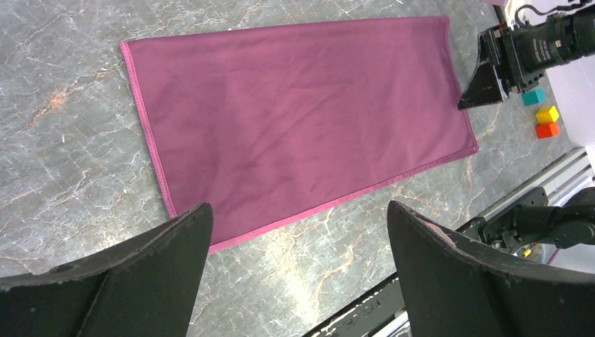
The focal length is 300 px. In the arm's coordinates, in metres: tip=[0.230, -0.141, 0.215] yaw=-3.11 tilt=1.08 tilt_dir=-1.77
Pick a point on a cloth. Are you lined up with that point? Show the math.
Cloth: pixel (298, 114)
Where the gripper would land, going straight down: (228, 213)
Gap right in the picture ≈ 0.084 m
Gap up in the picture ≈ 0.124 m
Picture right, in the arm's axes = (cos(yaw), sin(yaw)) = (cos(-3.11), sin(-3.11)) = (-1.000, -0.032)
Picture up, in the arm's axes = (-sin(yaw), cos(yaw)) = (0.032, -1.000)
Move = gap right * picture right + gap up * picture up = 0.084 * (-1.000, -0.032) + 0.124 * (0.032, -1.000) = (-0.080, -0.127) m
New position = tip + move = (0.230, -0.141) + (-0.080, -0.127) = (0.150, -0.268) m
Length of the move = sqrt((-0.080)^2 + (-0.127)^2) = 0.150 m
Lined up (within 0.02 m)? 0.150 >= 0.02, so no
